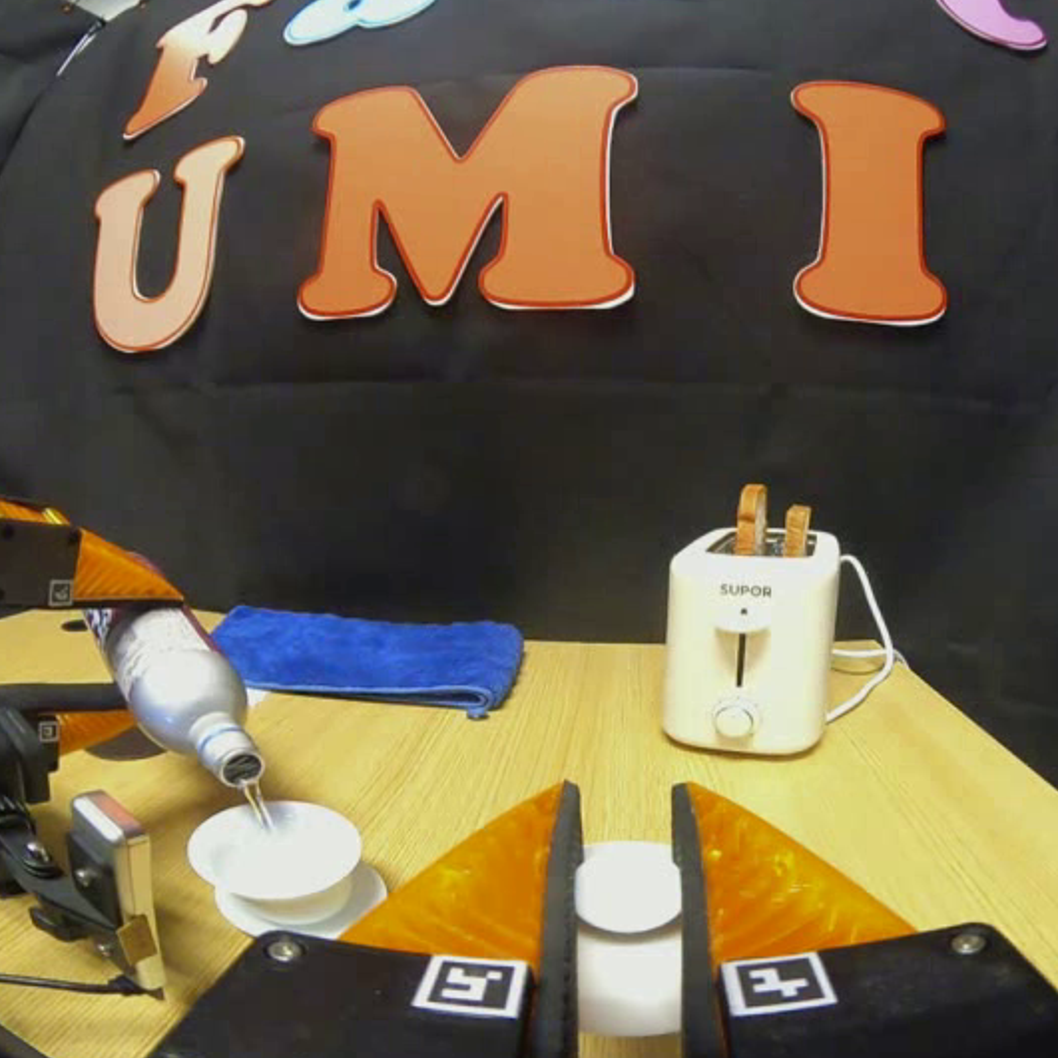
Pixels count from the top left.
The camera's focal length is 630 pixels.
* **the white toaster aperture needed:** 117mm
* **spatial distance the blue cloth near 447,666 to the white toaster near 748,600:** 315mm
